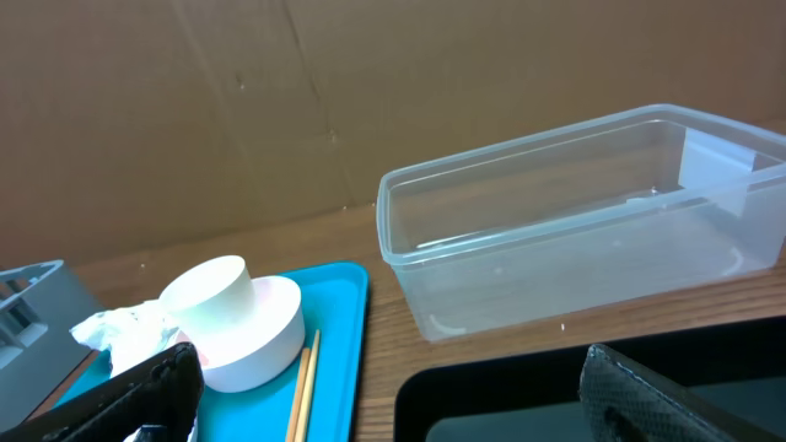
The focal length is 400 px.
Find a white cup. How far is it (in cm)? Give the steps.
Pixel: (209, 301)
Edges: (182, 329), (248, 275)
Size in the image = sqrt((248 - 182)**2 + (329 - 275)**2) = 85 px
Actual size ~ 6.9 cm
Distance from the camera = focal length * actual size / size in the image = 400 * 6.9 / 85 = 32.5 cm
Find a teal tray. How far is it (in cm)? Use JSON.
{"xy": [241, 416], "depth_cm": 32.6}
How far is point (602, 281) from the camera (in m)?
0.31
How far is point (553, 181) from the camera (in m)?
0.46
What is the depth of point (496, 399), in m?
0.27
